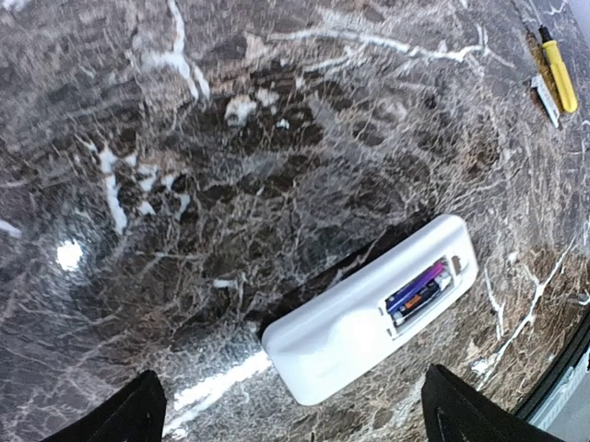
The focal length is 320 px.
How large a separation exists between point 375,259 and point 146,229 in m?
0.117

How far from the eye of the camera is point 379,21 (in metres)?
0.167

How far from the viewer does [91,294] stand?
4.88 inches

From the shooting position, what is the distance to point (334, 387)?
5.51 inches

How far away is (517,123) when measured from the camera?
210 millimetres

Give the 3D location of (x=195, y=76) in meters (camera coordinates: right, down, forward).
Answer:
(-0.044, -0.070, 0.137)

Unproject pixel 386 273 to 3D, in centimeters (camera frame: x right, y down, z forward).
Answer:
(4.9, 2.5, 14.9)

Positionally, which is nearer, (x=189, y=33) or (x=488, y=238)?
(x=189, y=33)

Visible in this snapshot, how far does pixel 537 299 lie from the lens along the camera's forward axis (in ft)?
0.731

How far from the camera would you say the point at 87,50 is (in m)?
0.119

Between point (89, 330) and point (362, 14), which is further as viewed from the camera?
point (362, 14)

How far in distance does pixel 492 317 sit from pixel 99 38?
311mm

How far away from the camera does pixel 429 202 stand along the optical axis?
177mm

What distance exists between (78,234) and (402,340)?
16.9 centimetres

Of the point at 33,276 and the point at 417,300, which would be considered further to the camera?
the point at 417,300

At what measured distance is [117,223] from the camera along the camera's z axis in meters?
0.128

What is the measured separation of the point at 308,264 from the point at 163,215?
0.073 m

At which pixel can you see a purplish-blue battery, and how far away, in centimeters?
[413, 287], 15.1 centimeters
